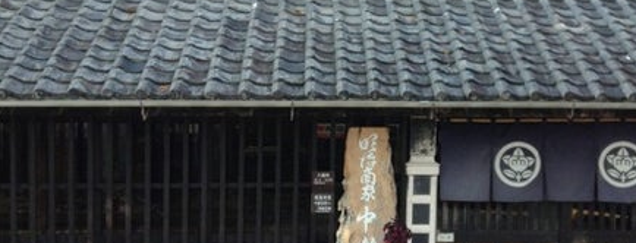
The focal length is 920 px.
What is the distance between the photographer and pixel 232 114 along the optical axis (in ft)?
29.6

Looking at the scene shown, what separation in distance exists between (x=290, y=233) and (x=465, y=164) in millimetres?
1888

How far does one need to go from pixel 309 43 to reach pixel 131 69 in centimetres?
163

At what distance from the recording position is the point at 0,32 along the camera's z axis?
8755 millimetres

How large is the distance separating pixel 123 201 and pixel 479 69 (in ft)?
12.3

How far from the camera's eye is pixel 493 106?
7956 mm

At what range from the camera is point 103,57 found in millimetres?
8370

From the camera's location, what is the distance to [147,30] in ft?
29.2

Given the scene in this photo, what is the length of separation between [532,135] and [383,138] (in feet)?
4.90

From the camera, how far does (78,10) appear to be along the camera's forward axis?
9253mm

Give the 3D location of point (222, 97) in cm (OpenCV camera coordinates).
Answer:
(-79, -20, 772)

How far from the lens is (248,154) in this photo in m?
9.17

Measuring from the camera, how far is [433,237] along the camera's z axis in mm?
9218

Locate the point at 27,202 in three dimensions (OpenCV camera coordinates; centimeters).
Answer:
(-283, 79, 923)

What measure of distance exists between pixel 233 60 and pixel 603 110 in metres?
3.58

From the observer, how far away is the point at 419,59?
8429mm

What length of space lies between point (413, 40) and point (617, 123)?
88.0 inches

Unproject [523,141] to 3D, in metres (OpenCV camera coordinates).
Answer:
(2.05, 0.20, 9.05)

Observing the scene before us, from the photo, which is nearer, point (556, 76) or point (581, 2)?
point (556, 76)
